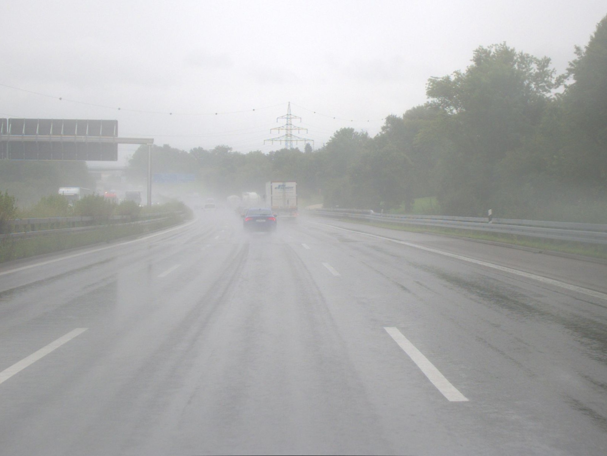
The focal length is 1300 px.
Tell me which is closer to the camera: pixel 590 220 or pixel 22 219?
pixel 22 219

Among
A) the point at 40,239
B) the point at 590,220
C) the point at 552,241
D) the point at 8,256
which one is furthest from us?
the point at 590,220

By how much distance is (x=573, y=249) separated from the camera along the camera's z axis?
125 feet

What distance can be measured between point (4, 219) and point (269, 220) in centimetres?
3203

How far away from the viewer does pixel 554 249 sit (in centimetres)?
3983

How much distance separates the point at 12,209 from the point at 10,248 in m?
2.63

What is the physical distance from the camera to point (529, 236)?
4718 centimetres

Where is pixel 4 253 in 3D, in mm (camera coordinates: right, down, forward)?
(-7724, 652, 33490)

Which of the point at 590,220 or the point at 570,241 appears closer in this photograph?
the point at 570,241

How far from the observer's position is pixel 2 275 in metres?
28.6

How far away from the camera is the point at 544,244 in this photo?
4194 centimetres

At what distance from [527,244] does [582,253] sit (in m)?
7.49

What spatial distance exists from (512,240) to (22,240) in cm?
1908

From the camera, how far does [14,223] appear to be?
36.7m

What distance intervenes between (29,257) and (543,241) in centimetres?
1750

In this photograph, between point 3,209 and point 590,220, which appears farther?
point 590,220

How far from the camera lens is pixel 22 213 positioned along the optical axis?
3667 centimetres

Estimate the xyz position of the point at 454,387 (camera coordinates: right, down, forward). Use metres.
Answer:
(1.27, 1.33, 10.95)

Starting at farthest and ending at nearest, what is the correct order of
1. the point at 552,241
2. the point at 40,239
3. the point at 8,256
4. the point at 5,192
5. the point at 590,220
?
1. the point at 590,220
2. the point at 552,241
3. the point at 40,239
4. the point at 5,192
5. the point at 8,256

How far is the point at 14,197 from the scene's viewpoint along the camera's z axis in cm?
3662

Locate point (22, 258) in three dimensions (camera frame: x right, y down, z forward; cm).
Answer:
(-778, 84, 3600)

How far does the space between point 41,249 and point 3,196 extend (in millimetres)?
2786

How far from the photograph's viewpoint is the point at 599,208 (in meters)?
59.4
